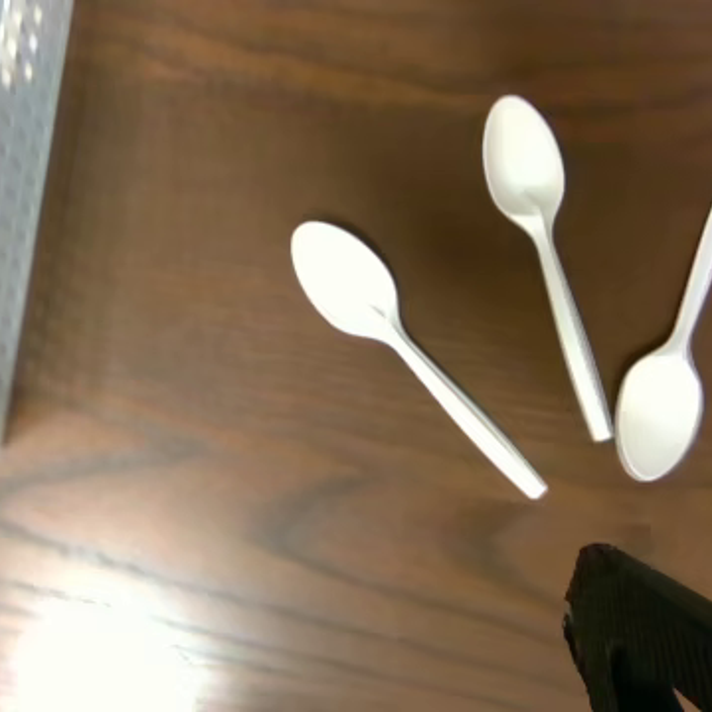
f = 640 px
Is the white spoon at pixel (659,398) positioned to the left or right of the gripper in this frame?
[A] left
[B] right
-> [B]
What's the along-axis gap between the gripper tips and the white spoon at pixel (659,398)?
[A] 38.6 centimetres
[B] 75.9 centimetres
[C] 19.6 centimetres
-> [C]
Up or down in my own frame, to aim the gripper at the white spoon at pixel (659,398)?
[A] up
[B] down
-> [B]
